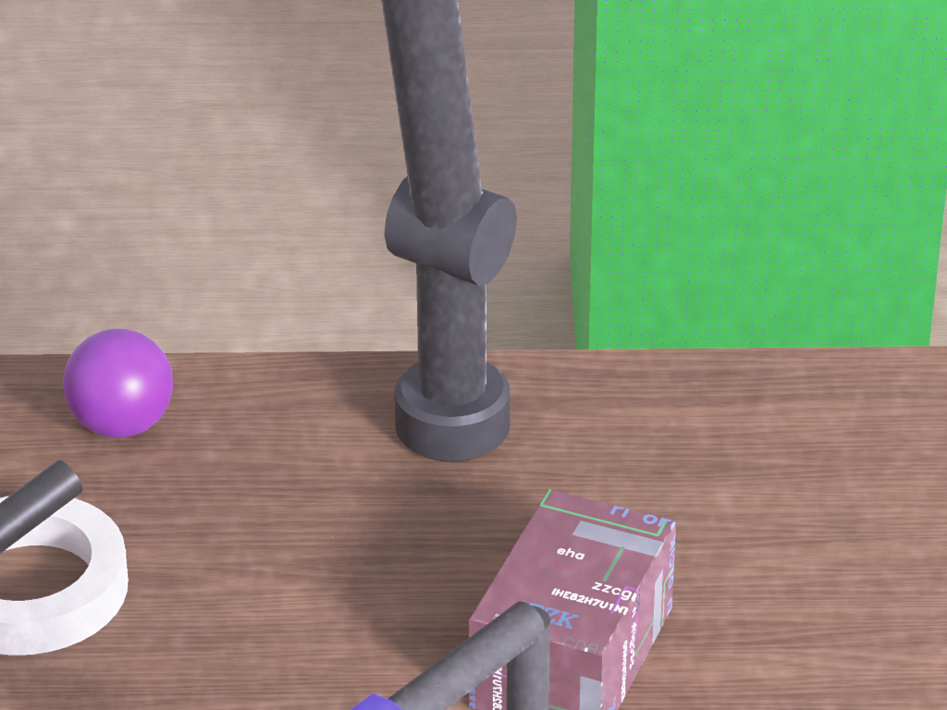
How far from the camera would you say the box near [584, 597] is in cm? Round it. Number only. 165
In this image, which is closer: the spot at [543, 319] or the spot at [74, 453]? spot at [74, 453]
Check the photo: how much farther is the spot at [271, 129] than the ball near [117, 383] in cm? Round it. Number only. 178
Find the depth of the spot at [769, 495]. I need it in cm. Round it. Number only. 182
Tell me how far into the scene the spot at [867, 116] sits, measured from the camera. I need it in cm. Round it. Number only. 279
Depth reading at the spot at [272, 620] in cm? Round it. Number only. 174
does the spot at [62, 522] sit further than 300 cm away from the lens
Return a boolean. false
